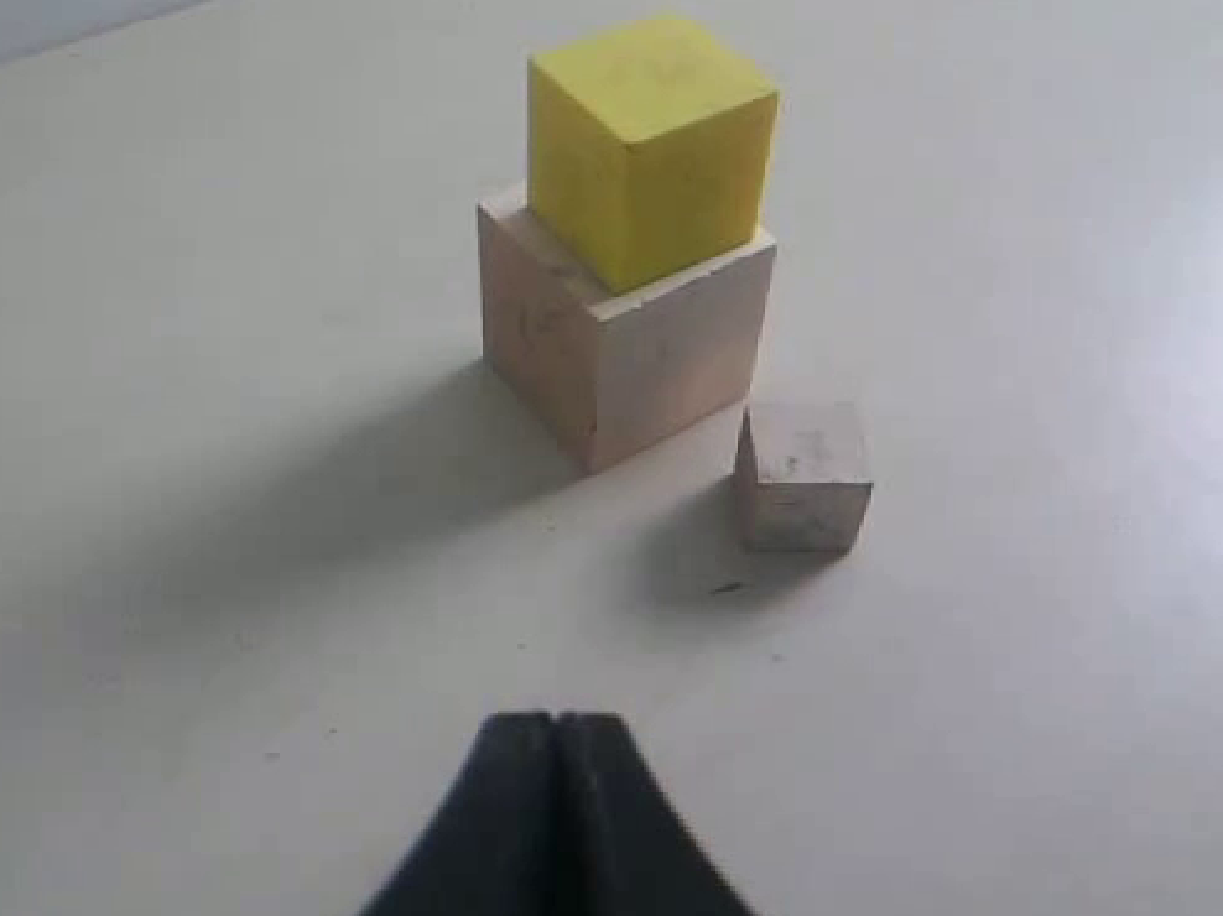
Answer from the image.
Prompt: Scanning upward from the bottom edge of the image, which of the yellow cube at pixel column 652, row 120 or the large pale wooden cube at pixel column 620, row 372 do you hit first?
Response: the large pale wooden cube

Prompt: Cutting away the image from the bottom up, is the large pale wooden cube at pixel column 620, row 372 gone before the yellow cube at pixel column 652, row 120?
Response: yes

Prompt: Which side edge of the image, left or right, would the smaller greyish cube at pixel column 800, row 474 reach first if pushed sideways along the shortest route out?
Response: right

